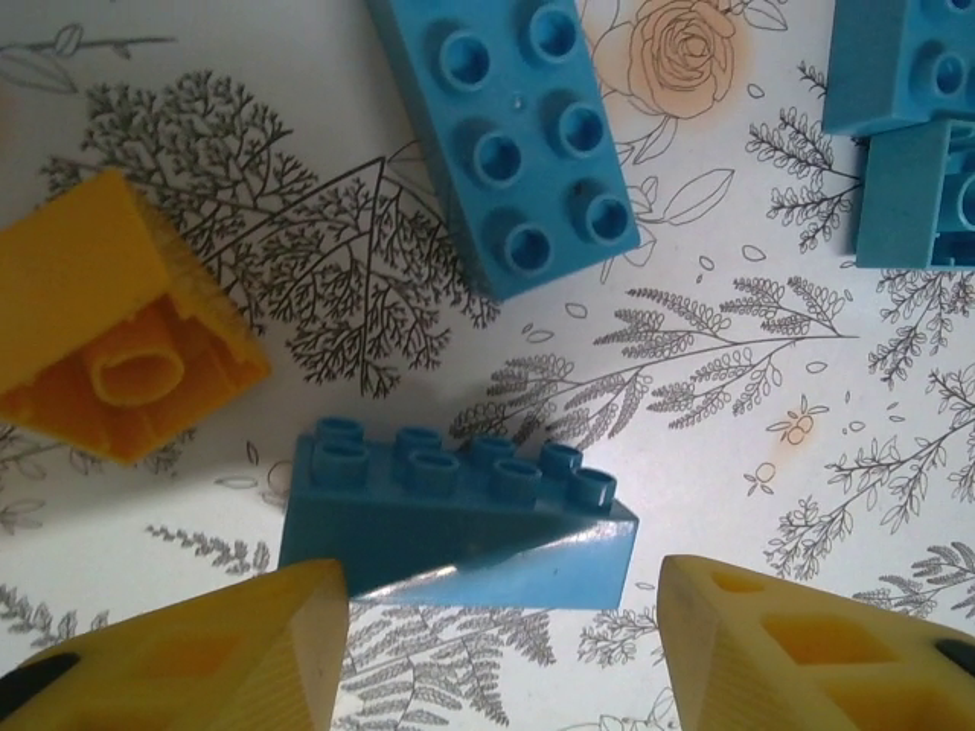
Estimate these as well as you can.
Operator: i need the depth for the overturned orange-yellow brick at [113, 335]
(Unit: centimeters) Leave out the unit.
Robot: 9.0
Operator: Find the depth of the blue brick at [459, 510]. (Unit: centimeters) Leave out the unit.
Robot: 10.1
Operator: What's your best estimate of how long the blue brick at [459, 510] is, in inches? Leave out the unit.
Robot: 2.4
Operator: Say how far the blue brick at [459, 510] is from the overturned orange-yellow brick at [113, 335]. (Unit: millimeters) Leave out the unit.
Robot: 61
